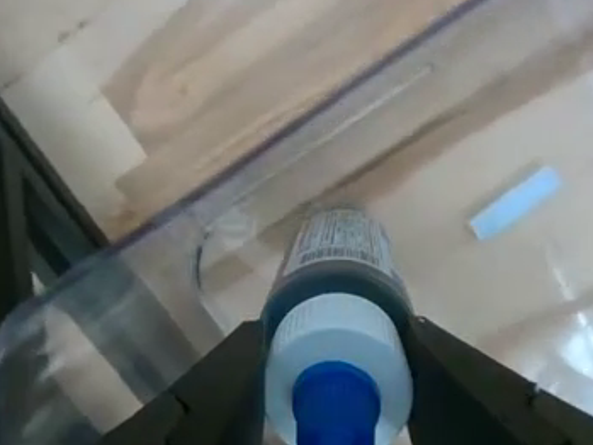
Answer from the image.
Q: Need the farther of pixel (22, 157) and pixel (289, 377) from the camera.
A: The more distant is pixel (22, 157).
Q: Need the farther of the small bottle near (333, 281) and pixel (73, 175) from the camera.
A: The more distant is pixel (73, 175).
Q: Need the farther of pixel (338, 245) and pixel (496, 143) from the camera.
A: The more distant is pixel (496, 143).
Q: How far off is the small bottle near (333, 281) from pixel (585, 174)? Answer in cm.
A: 12.7 cm or so.
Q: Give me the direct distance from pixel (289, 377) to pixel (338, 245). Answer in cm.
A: I'd say 3.9 cm.
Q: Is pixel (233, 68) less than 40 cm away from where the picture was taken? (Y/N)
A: Y.
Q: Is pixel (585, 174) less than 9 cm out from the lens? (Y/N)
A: N.
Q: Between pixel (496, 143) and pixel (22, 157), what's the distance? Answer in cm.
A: Close to 16.0 cm.
